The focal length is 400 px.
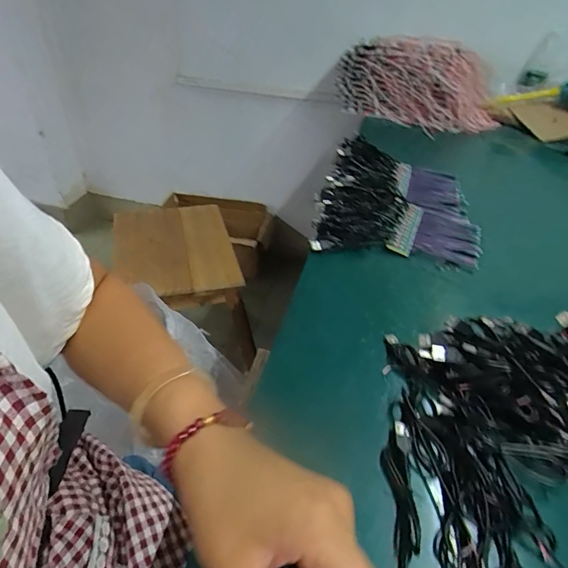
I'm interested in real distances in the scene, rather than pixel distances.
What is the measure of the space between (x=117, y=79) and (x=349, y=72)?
1028mm

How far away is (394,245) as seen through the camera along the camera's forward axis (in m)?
0.593

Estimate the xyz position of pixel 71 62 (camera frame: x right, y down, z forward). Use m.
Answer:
(-0.841, -0.878, 1.566)

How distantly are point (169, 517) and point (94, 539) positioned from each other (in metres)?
0.065

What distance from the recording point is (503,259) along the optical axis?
1343mm

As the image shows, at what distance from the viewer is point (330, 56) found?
107.8 centimetres

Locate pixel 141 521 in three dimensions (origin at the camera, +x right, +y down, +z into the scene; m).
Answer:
(-0.122, 0.203, 0.338)

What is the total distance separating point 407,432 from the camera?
13.74 inches

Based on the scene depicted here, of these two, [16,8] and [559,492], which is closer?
[559,492]

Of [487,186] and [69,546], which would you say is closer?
[69,546]

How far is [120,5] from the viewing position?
144.1 cm

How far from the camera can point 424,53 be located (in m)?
0.979

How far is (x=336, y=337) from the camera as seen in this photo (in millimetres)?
453

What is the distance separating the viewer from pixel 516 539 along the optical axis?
0.980 ft

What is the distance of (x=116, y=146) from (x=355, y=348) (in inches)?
66.22

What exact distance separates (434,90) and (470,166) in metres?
0.249

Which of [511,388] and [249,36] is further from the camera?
[249,36]

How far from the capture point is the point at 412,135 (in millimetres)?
1063

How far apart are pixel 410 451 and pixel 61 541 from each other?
0.918 ft

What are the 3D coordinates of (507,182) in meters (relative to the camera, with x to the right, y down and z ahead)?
(0.629, -0.286, 1.111)

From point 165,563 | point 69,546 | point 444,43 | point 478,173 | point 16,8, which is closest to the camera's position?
point 69,546

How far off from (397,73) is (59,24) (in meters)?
1.304

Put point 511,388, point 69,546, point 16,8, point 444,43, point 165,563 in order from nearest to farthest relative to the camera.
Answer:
point 69,546 < point 165,563 < point 511,388 < point 444,43 < point 16,8
